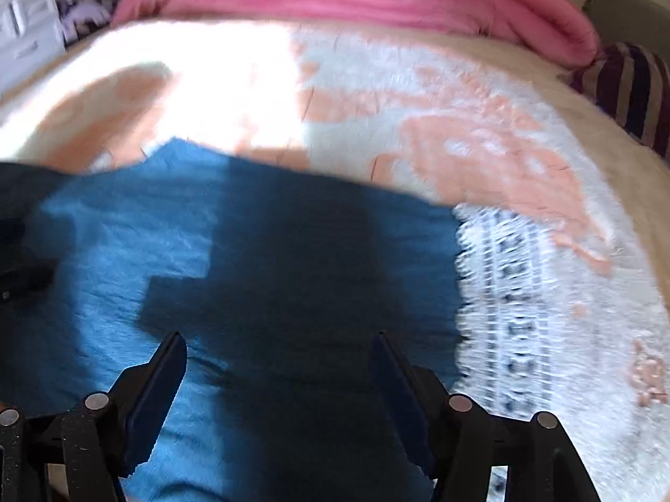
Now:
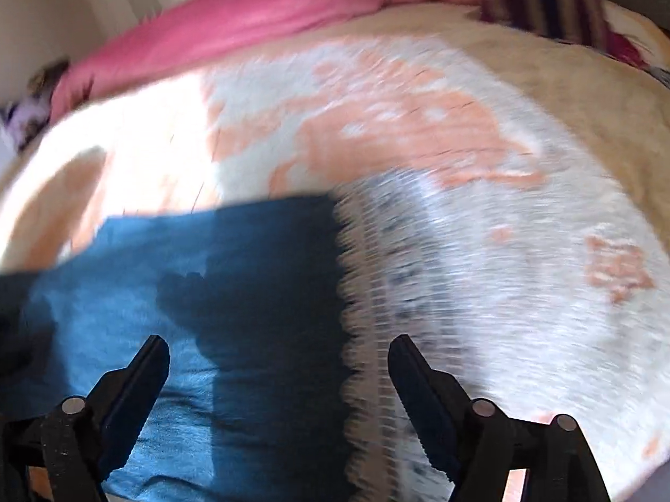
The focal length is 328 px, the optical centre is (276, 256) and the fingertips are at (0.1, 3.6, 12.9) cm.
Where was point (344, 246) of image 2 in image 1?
[463, 273]
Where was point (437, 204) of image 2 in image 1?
[548, 263]
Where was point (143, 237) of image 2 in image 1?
[213, 175]
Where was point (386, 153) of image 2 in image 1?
[491, 185]
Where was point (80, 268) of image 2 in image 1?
[124, 187]
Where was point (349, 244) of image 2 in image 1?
[467, 272]
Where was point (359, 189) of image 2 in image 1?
[482, 218]
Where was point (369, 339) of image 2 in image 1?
[476, 383]
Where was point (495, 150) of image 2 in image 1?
[580, 224]
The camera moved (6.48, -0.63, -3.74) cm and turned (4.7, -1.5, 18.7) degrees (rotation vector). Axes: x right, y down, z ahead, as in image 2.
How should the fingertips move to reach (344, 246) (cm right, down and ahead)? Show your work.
Match in image 1: (463, 273)
Lens distortion: too large to triangulate
Depth: about 20.4 cm
Right of the camera = (x - centre x) * depth / focal length = (344 - 276) * 20.4 / 328 = 4.2 cm
Down from the camera = (y - centre y) * depth / focal length = (246 - 256) * 20.4 / 328 = -0.6 cm
From the fingertips = (right, down, depth) - fingertips = (4.2, -0.6, 20.4) - (0.1, 3.6, 12.9) = (4.1, -4.2, 7.5) cm
Would closing now pinch that exact spot? no
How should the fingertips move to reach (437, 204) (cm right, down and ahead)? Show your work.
Match in image 1: (548, 263)
Lens distortion: too large to triangulate
Depth: about 21.4 cm
Right of the camera: about 11.6 cm
Down from the camera: about -3.8 cm
From the fingertips = (right, down, depth) - fingertips = (11.6, -3.8, 21.4) - (0.1, 3.6, 12.9) = (11.5, -7.4, 8.5) cm
Would closing now pinch that exact spot? no
